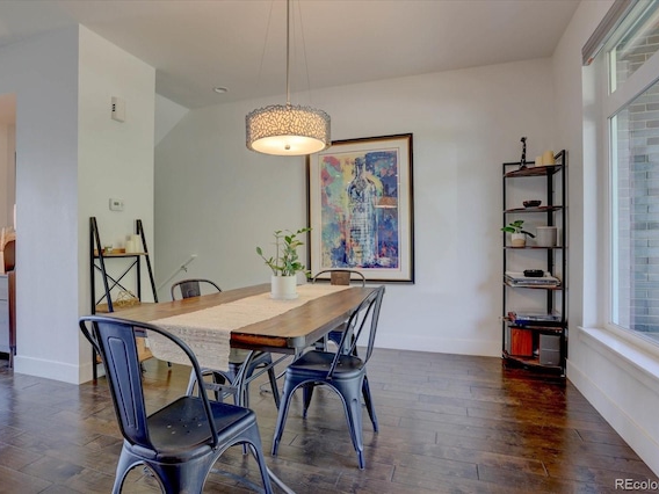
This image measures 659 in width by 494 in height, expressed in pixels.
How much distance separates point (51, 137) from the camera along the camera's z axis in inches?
122

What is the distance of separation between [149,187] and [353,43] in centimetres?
232

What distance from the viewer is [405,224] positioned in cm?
395

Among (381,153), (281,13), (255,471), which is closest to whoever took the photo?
(255,471)

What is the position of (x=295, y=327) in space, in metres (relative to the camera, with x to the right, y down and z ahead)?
(-0.14, 0.32, 1.52)

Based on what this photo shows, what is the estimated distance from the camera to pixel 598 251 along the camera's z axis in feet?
8.98

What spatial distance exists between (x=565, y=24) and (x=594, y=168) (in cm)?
123

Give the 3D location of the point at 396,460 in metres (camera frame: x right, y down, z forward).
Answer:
(0.33, 1.07, 1.92)

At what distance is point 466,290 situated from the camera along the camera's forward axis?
382cm

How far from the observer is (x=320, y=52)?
11.4 feet

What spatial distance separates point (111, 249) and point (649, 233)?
12.5 feet

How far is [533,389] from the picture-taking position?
9.52 ft

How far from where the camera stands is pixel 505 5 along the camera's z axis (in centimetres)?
280

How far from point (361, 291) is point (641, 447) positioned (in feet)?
5.49

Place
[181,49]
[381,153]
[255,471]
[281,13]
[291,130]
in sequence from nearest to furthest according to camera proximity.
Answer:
1. [255,471]
2. [291,130]
3. [281,13]
4. [181,49]
5. [381,153]

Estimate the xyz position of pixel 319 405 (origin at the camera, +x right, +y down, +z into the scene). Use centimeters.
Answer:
(-7, 107, 259)

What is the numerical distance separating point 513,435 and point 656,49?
2214mm

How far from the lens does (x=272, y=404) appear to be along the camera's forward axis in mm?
2596

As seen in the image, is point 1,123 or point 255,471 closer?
point 255,471

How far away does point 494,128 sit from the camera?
3757 millimetres

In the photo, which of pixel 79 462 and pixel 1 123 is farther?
pixel 1 123

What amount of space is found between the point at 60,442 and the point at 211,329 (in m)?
1.41

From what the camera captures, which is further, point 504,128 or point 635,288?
point 504,128
